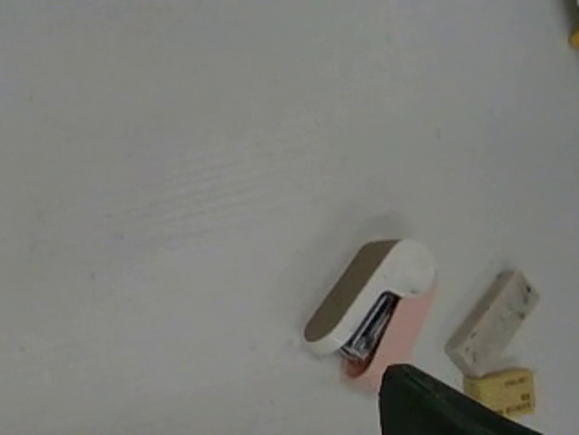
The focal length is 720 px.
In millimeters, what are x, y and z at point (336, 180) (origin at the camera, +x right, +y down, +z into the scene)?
(21, -16, 335)

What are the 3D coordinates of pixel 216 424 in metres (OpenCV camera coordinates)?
(-0.031, 0.088, 0.295)

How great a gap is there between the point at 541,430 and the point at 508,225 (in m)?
0.106

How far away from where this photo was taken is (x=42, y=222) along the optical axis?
0.271m

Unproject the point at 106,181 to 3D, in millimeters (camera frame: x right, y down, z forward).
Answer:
(-74, -15, 285)

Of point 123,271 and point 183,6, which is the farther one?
point 183,6

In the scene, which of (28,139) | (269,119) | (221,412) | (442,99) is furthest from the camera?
(442,99)

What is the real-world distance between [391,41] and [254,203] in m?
0.107

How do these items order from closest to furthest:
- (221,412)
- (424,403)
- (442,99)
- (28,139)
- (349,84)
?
(424,403) → (28,139) → (221,412) → (349,84) → (442,99)

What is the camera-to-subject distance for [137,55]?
0.297 meters

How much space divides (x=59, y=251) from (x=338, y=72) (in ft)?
0.500

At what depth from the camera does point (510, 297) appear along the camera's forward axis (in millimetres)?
361

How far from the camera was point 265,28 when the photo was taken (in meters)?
0.326

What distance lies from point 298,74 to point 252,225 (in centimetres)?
7.2

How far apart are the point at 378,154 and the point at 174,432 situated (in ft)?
0.520

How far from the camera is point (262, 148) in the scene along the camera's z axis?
0.319m

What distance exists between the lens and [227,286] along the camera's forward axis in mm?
304

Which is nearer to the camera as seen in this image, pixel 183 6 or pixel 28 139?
pixel 28 139

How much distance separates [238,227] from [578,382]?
0.208m

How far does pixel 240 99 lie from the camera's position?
1.038 feet

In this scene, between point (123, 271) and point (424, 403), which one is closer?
point (424, 403)

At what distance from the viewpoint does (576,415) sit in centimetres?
38.8

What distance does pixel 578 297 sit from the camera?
395mm
